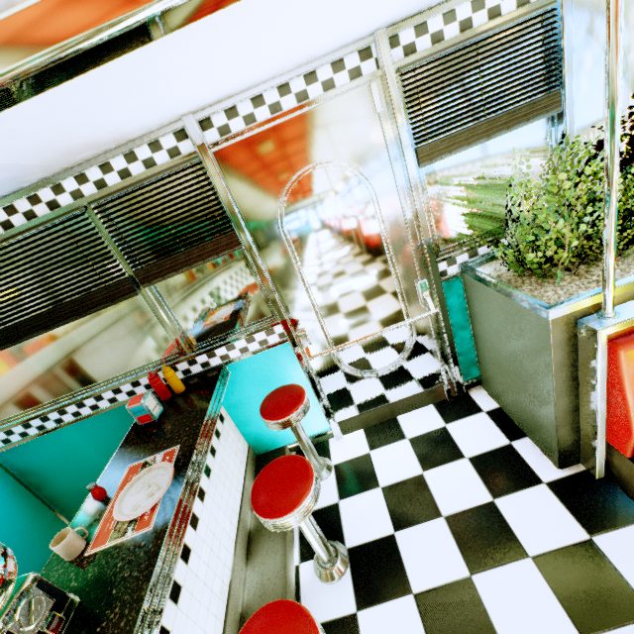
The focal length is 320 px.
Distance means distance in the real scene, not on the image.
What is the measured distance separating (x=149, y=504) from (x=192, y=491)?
0.62 feet

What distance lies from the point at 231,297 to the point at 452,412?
6.79ft

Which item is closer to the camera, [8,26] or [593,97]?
[8,26]

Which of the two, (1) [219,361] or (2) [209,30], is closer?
(2) [209,30]

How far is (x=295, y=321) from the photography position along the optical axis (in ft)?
7.97

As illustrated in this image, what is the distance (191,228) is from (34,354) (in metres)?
1.62

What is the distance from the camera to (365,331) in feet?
8.36

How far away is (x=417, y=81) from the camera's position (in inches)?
72.4

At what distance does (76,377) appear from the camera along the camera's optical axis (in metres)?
2.52

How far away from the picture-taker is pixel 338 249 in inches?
89.0

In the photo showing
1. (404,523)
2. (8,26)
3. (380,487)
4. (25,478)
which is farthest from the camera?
(25,478)

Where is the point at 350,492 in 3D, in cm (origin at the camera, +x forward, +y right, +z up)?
(242, 25, -134)

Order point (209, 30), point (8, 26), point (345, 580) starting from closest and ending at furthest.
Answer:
1. point (8, 26)
2. point (209, 30)
3. point (345, 580)

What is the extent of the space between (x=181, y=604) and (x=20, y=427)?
217cm

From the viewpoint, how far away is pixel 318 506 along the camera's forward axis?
7.93ft

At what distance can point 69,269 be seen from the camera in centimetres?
209

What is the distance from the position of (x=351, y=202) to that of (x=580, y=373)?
1.66 meters

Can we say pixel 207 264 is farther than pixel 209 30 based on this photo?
Yes

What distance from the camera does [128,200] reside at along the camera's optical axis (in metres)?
1.96

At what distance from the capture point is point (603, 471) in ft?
6.22

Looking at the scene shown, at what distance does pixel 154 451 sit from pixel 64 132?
64.7 inches

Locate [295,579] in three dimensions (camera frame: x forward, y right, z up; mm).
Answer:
(2045, -137, -1690)

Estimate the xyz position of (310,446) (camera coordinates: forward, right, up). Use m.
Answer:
(2.53, -0.05, -1.03)
